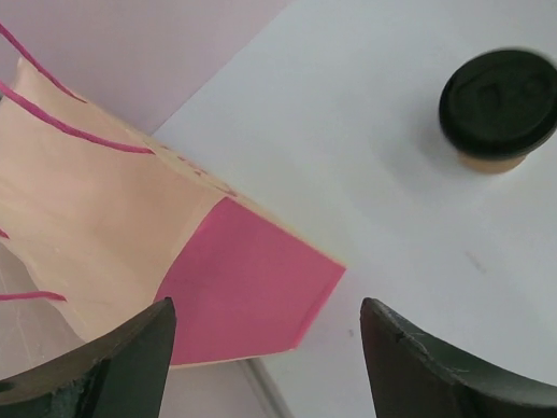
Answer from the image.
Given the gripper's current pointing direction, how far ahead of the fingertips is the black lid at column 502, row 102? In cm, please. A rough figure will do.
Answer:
20 centimeters
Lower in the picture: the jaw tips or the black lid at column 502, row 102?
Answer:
The jaw tips
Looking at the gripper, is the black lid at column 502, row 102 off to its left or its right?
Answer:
Right
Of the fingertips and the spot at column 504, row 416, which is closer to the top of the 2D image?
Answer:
The fingertips
